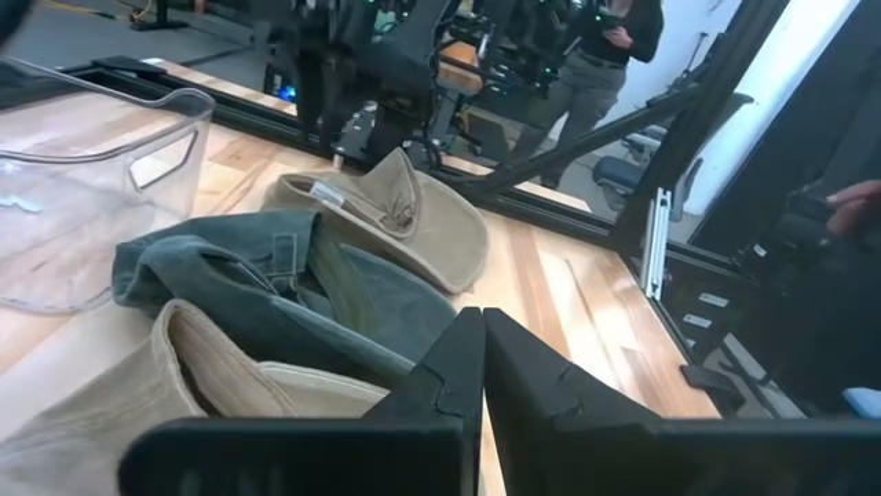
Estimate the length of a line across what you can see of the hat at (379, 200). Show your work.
True size ≈ 22.3 cm
Edge pixels: (320, 174), (487, 249)
Size in the image = √((487 − 320)² + (249 − 174)²) = 183 px
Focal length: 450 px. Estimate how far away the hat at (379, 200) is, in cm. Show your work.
Distance = focal length × true size ÷ size in the image = 450 × 22.3 ÷ 183 = 54.8 cm
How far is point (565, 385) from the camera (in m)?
0.067
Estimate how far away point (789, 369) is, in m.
2.104
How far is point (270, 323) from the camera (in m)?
0.215
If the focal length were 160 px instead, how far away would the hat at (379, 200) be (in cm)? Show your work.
Distance = focal length × true size ÷ size in the image = 160 × 22.3 ÷ 183 = 19.5 cm
